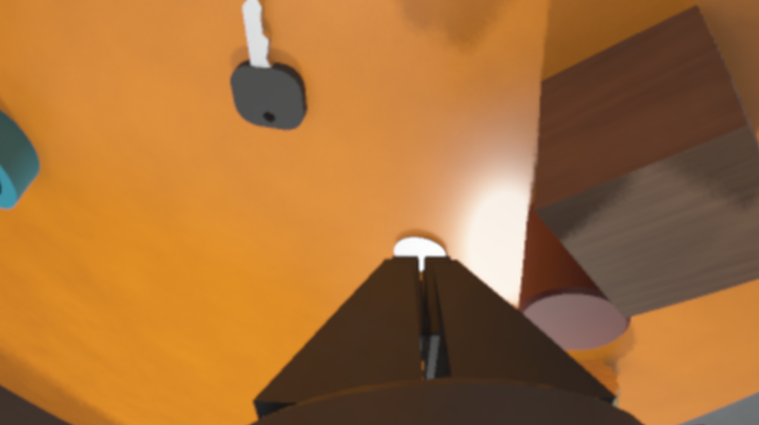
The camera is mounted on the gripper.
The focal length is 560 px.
- Are the gripper fingertips closer than 3 cm to the block? Write 1 for yes and 0 for no.
- 0
- Are the gripper fingertips closer than 9 cm to the cylinder? Write 1 for yes and 0 for no.
- 1
- Are the gripper fingertips closer than 2.4 cm to the coin? Write 1 for yes and 0 for no.
- 0
